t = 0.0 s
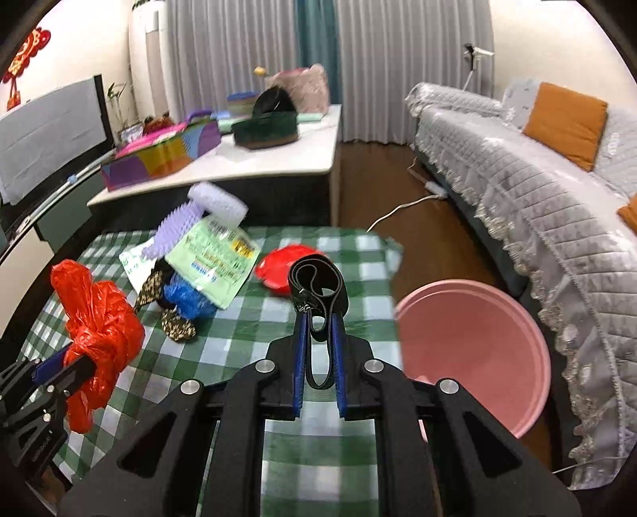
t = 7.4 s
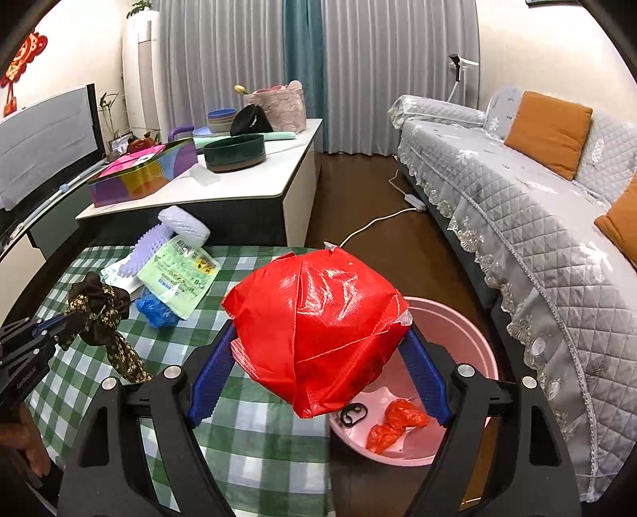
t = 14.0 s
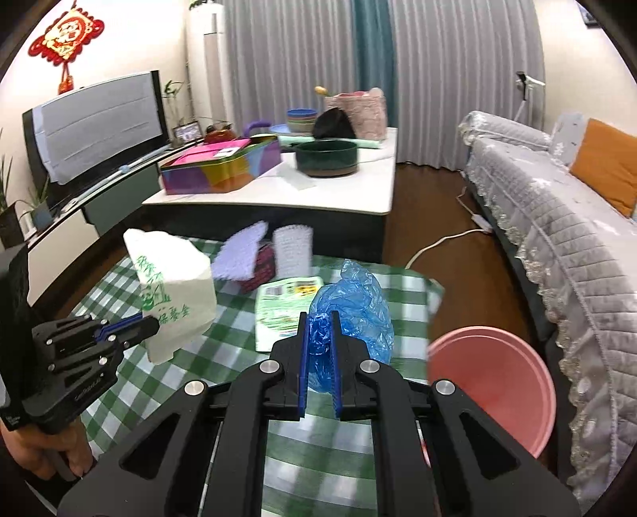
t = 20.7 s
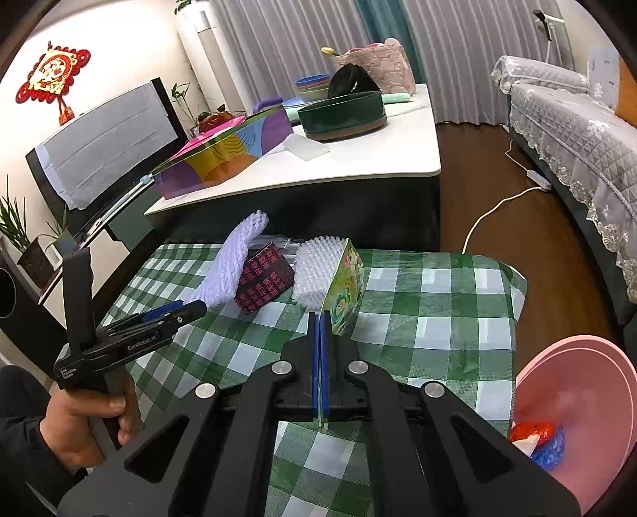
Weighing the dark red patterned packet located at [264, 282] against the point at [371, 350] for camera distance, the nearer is the point at [371, 350].
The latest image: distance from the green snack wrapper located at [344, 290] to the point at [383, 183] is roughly 122 millimetres
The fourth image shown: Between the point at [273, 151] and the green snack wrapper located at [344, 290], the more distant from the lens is the point at [273, 151].
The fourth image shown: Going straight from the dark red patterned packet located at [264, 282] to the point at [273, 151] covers 262 millimetres.
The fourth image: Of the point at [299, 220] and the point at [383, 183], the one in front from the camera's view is the point at [383, 183].
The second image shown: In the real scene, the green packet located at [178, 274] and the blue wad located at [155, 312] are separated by 74 millimetres, point to point.
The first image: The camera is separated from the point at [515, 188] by 501 millimetres.
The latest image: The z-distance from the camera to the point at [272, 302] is 276 millimetres.
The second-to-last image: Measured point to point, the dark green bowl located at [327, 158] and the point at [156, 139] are 1585 millimetres apart.
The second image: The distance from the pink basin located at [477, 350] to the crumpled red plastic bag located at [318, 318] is 324 millimetres.
